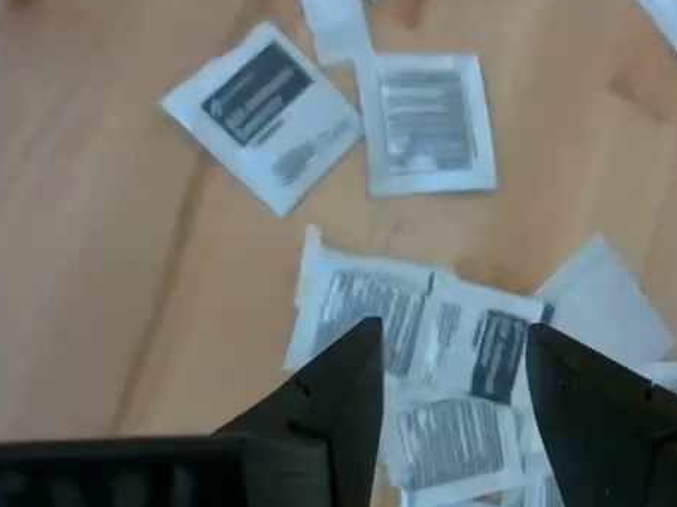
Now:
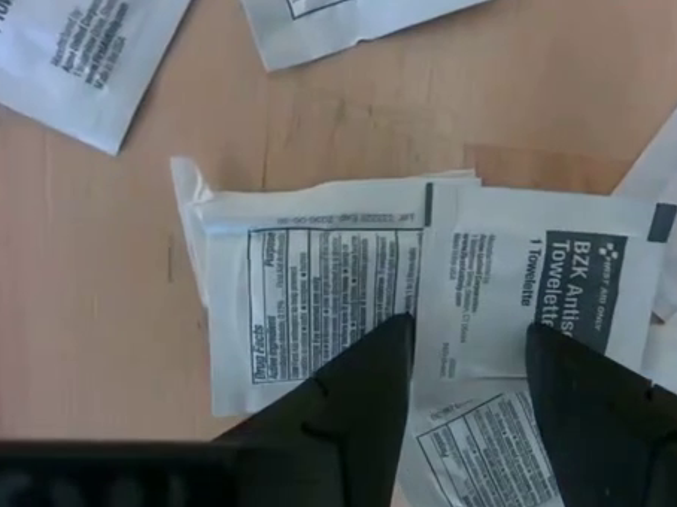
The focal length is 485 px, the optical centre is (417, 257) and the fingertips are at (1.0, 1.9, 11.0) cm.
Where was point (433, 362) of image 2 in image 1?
[419, 374]
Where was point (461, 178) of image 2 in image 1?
[450, 273]
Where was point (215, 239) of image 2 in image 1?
[315, 269]
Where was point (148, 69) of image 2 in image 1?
[310, 182]
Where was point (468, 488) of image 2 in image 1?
[419, 454]
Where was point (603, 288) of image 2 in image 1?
[514, 346]
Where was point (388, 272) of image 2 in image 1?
[401, 312]
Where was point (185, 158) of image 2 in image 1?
[315, 226]
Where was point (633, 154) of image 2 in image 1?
[541, 280]
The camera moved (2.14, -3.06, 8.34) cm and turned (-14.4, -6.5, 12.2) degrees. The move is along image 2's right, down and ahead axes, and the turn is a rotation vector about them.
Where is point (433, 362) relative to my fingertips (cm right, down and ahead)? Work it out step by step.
Same point in image 1: (419, 374)
Lens distortion: small
With the camera's turn undone = (419, 374) rotated by (14.4, 6.5, -12.2) degrees = (485, 242)
Parallax in y = 242 - 362 = -120 px
Pixels from centre = 242 - 257 = -15 px
Depth = (focal length × move down - pixels from centre × move ahead) / parallax = (485 × (-3.06) - (-15) × 8.34) / (-120) = (-1484.1 - (-125.1)) / (-120) = -1359 / (-120) = 11.3 cm
Right of the camera = (x - centre x) × depth / focal length = (433 - 417) × 11.3 / 485 = 0.4 cm
Down from the camera = (y - centre y) × depth / focal length = (362 - 257) × 11.3 / 485 = 2.4 cm
Offset = (right, down, depth) - fingertips = (0.4, 2.4, 11.3) - (1.0, 1.9, 11.0) = (-0.6, 0.5, 0.3) cm
Would the fingertips close on that exact spot? yes
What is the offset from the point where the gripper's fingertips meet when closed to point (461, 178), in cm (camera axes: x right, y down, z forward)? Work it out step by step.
Same point in image 1: (450, 273)
Lens distortion: small
With the camera's turn undone = (450, 273) rotated by (14.4, 6.5, -12.2) degrees = (497, 136)
Parallax in y = 136 - 178 = -42 px
Pixels from centre = 136 - 257 = -121 px
Depth = (focal length × move down - pixels from centre × move ahead) / parallax = (485 × (-3.06) - (-121) × 8.34) / (-42) = (-1484.1 - (-1009.14)) / (-42) = -474.96 / (-42) = 11.3 cm
Right of the camera = (x - centre x) × depth / focal length = (461 - 417) × 11.3 / 485 = 1.0 cm
Down from the camera = (y - centre y) × depth / focal length = (178 - 257) × 11.3 / 485 = -1.8 cm
Offset = (right, down, depth) - fingertips = (1.0, -1.8, 11.3) - (1.0, 1.9, 11.0) = (0.0, -3.7, 0.3) cm
Would the fingertips close on that exact spot? no
